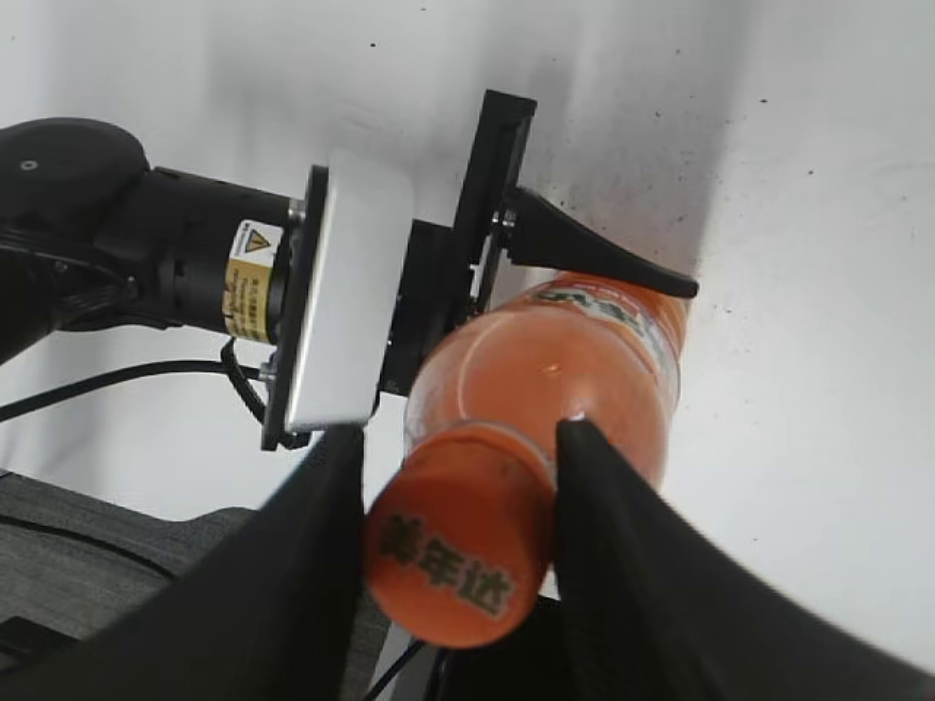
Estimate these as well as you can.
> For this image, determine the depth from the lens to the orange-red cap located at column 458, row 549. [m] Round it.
0.11 metres
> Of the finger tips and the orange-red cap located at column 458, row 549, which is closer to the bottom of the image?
the orange-red cap located at column 458, row 549
